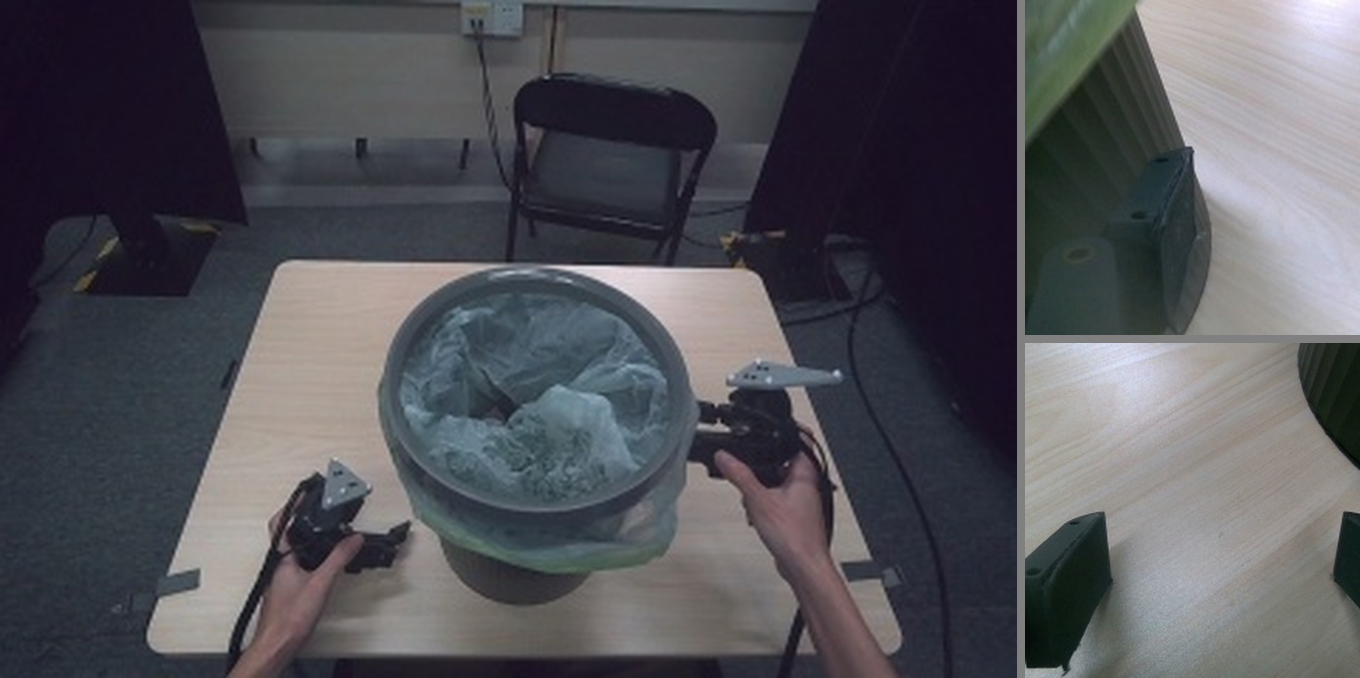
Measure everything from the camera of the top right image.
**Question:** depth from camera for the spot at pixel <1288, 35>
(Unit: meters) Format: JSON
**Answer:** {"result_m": 0.353}

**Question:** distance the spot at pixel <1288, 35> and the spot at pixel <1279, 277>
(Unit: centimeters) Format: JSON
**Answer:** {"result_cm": 21.9}

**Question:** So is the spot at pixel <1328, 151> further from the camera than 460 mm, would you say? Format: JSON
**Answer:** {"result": false}

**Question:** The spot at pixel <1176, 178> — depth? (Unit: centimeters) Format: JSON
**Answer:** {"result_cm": 9.2}

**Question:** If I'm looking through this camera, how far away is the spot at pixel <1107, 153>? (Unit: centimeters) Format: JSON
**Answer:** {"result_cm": 14.3}

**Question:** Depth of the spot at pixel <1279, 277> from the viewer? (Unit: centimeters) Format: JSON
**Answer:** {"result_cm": 23.3}

